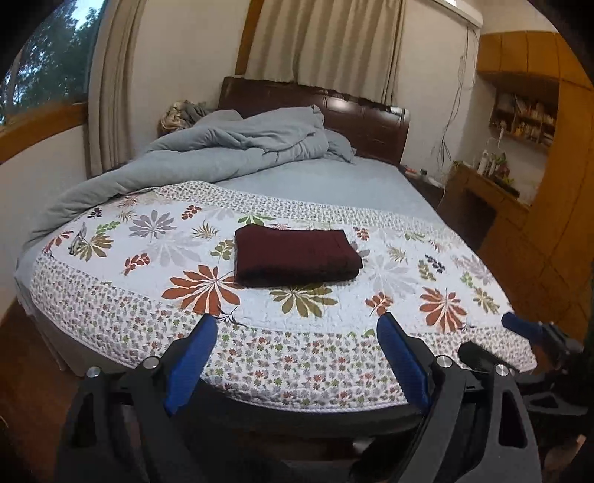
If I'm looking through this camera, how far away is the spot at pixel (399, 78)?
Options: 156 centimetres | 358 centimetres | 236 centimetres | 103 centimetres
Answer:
156 centimetres
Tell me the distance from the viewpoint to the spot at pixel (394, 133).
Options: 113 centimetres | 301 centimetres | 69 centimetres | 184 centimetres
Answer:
184 centimetres
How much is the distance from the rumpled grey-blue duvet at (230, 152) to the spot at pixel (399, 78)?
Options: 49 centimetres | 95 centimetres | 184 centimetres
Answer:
184 centimetres
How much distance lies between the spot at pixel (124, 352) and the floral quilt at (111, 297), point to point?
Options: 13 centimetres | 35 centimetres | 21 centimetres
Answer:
13 centimetres
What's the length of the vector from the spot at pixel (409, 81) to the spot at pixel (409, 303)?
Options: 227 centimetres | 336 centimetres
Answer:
227 centimetres
